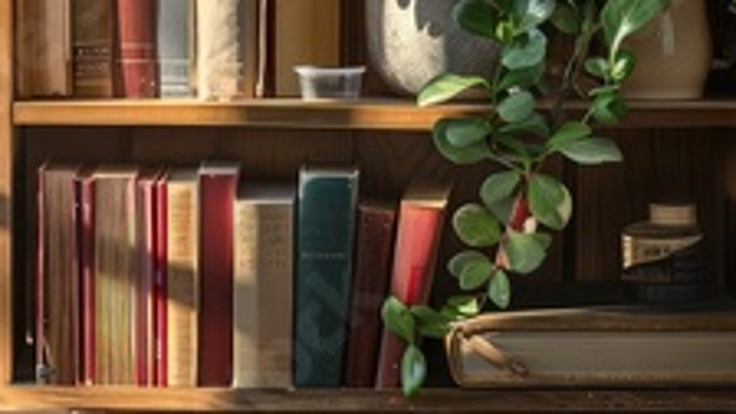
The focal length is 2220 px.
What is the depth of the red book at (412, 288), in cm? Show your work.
Edges: (428, 181), (391, 388)
Physical size ≈ 24.7 cm
Size in the image = √((428 − 391)² + (388 − 181)²) = 210 px
Distance = focal length × physical size / size in the image = 2220 × 24.7 / 210 = 261.1 cm
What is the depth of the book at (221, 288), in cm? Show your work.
Edges: (220, 161), (217, 387)
Physical size ≈ 26.7 cm
Size in the image = √((220 − 217)² + (387 − 161)²) = 226 px
Distance = focal length × physical size / size in the image = 2220 × 26.7 / 226 = 262.3 cm
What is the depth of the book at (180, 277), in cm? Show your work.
Edges: (182, 168), (182, 387)
Physical size ≈ 25.9 cm
Size in the image = 387 − 168 = 219 px
Distance = focal length × physical size / size in the image = 2220 × 25.9 / 219 = 262.5 cm
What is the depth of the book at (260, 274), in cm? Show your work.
Edges: (265, 184), (262, 388)
Physical size ≈ 24.1 cm
Size in the image = √((265 − 262)² + (388 − 184)²) = 204 px
Distance = focal length × physical size / size in the image = 2220 × 24.1 / 204 = 262.3 cm
